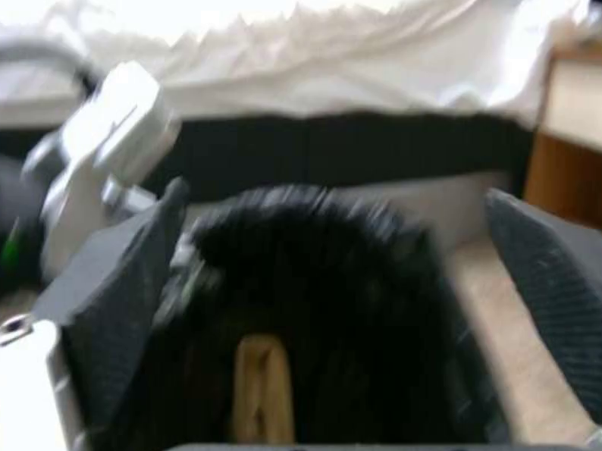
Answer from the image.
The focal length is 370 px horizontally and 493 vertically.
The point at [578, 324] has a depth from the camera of 8.5 cm.
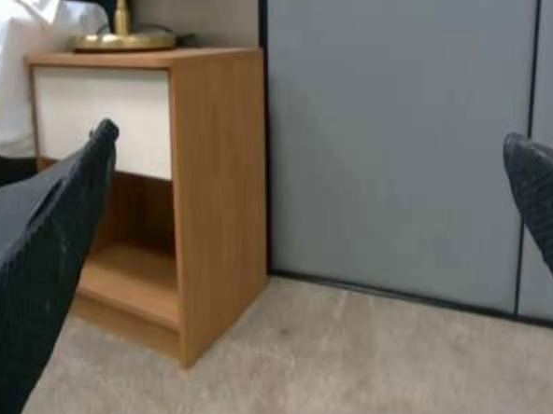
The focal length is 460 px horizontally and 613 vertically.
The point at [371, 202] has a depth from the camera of 103.7 cm.
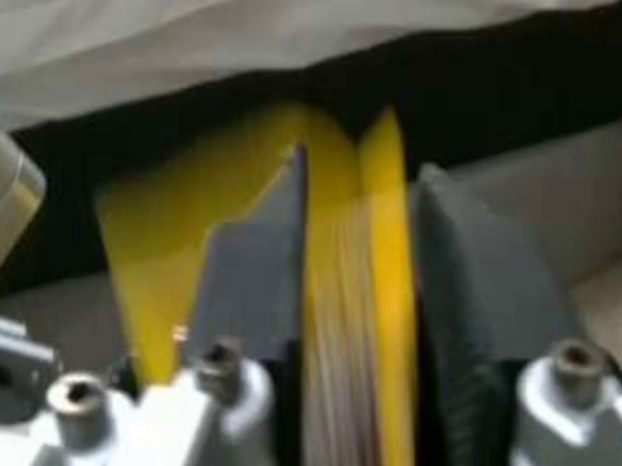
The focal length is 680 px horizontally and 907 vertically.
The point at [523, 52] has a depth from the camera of 85.3 cm.
